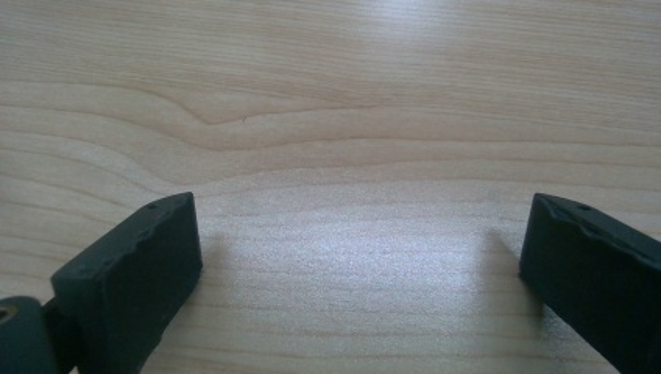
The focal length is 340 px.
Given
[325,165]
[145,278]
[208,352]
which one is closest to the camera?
[145,278]

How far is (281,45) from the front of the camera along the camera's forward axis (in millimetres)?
138

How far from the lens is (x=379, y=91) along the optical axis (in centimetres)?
12.7

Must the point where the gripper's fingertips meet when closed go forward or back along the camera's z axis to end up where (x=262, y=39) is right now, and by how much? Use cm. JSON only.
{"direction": "forward", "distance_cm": 2.7}

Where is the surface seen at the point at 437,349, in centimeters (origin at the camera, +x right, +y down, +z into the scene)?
(2.8, 4.2, 8.8)

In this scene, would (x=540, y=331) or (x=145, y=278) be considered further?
(x=540, y=331)

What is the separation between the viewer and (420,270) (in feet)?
0.320

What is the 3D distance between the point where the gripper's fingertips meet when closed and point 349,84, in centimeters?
5.0

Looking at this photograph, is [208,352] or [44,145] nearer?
[208,352]

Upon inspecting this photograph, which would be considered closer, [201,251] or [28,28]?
[201,251]

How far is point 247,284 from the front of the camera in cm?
9.6

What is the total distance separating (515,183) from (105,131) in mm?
142

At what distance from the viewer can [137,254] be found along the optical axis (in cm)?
6.5

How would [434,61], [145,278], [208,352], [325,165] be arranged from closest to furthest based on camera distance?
[145,278] → [208,352] → [325,165] → [434,61]

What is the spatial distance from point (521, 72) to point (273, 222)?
0.364ft

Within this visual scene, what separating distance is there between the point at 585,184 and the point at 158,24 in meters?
0.175

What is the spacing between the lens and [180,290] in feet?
0.258

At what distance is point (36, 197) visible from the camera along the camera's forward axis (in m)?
0.108

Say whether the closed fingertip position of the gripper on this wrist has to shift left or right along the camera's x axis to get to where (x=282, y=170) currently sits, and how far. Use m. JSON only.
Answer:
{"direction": "left", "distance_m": 0.024}

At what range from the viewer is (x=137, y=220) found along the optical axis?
2.87 inches

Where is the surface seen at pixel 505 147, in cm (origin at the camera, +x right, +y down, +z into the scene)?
(6.1, -1.4, 11.6)

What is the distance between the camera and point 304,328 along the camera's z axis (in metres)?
0.091

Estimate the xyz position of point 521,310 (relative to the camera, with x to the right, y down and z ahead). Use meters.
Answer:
(0.053, 0.034, 0.092)

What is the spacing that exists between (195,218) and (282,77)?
0.070 meters

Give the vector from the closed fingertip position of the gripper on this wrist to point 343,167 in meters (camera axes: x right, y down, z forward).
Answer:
(-0.004, -0.015, 0.000)

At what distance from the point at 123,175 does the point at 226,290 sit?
0.176 feet
